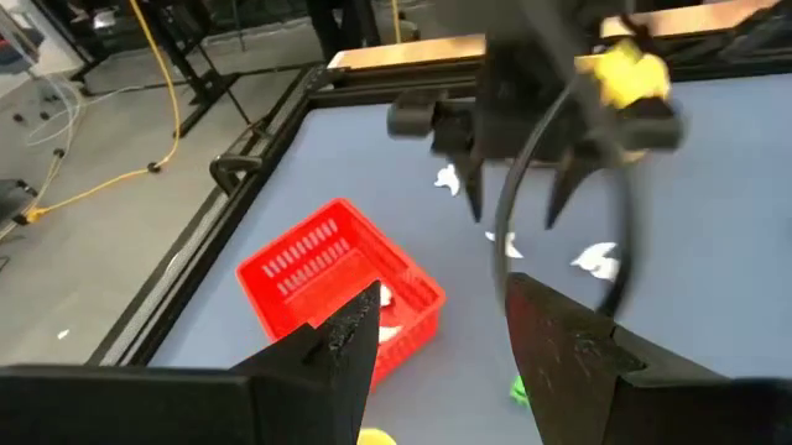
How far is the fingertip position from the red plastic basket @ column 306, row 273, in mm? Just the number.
283
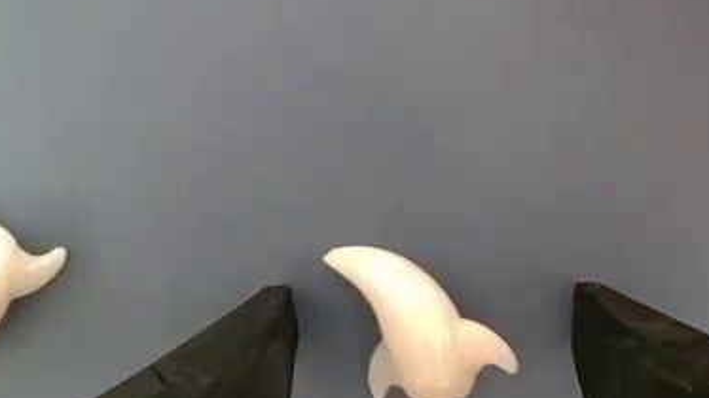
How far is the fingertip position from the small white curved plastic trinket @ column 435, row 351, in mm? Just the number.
10
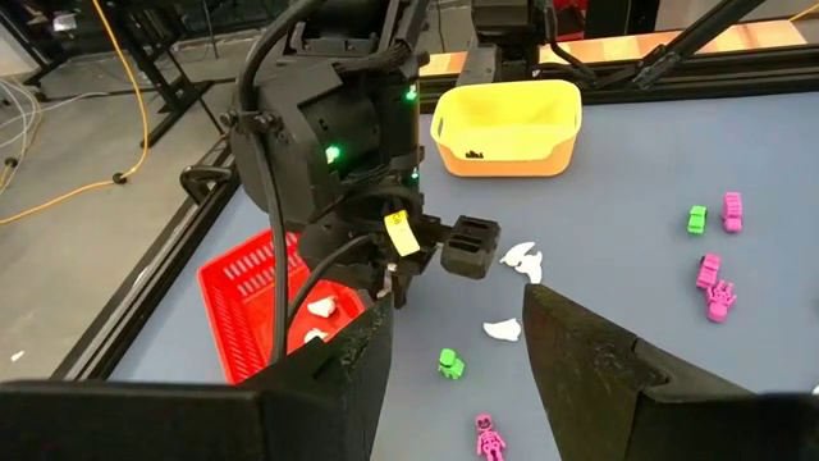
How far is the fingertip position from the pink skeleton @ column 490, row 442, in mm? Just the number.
218
